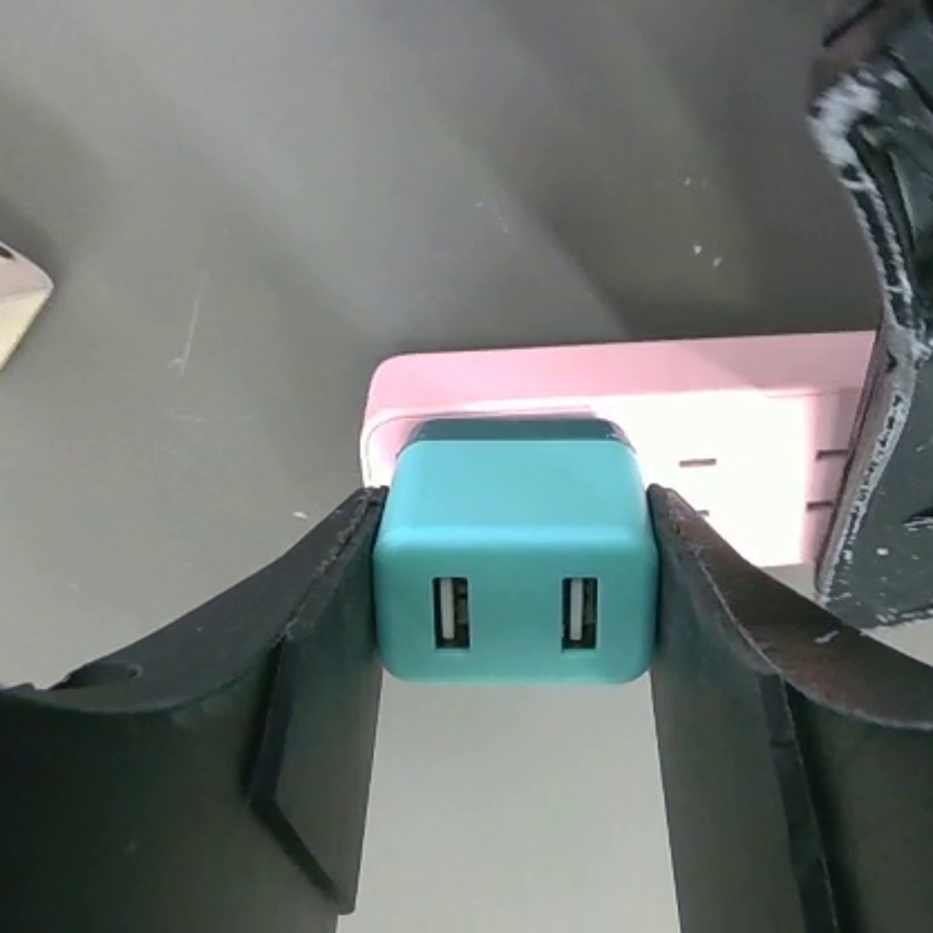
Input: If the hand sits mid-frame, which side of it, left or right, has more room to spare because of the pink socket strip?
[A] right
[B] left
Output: [B]
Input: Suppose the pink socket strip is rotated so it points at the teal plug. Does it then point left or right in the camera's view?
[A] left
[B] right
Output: [A]
